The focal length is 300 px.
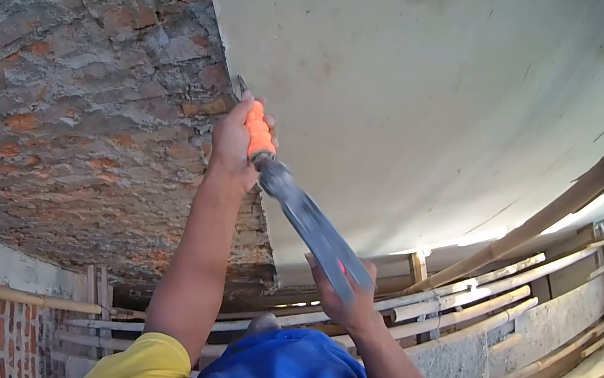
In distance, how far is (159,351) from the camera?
0.240 m

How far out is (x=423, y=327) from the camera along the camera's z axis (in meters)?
1.402

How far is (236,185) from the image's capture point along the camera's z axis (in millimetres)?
334

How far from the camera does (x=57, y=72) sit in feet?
1.079

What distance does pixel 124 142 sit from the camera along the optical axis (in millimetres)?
541

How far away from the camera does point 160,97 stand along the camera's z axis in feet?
1.474

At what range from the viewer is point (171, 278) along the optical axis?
31.8cm

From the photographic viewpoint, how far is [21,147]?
1.484ft

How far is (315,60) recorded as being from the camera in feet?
1.355

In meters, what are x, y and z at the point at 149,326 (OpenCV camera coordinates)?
(-0.185, 0.170, 0.304)

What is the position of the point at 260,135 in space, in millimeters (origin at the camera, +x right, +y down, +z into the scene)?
(-46, -61, 334)

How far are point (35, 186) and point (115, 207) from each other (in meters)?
0.287

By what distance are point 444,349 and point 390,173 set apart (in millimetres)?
1142

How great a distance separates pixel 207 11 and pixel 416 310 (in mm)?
1535

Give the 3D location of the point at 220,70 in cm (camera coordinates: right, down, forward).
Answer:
(-12.0, -18.7, 42.4)

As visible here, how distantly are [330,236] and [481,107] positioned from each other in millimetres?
537

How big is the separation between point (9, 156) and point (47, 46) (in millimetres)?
416
